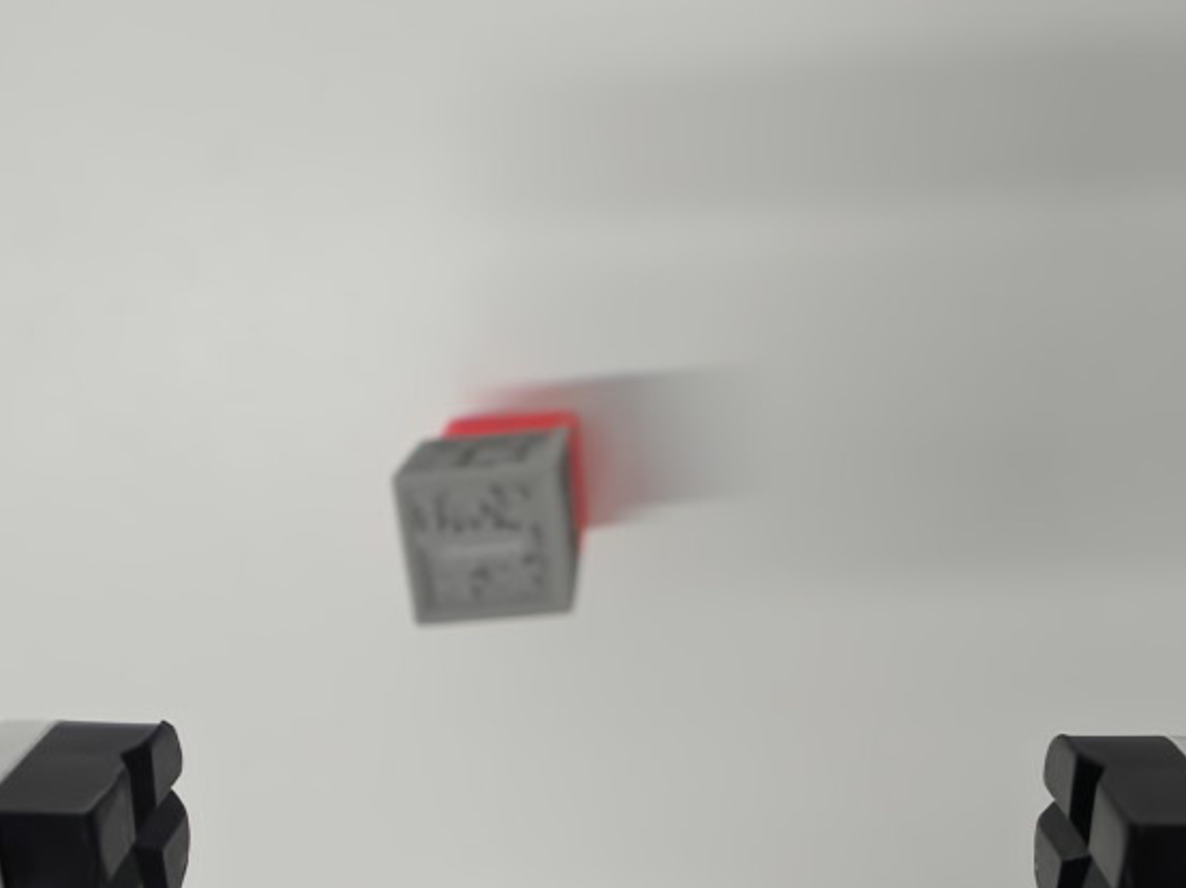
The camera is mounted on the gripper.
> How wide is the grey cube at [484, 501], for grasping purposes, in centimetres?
5.7
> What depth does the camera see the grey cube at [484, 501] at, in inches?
14.1
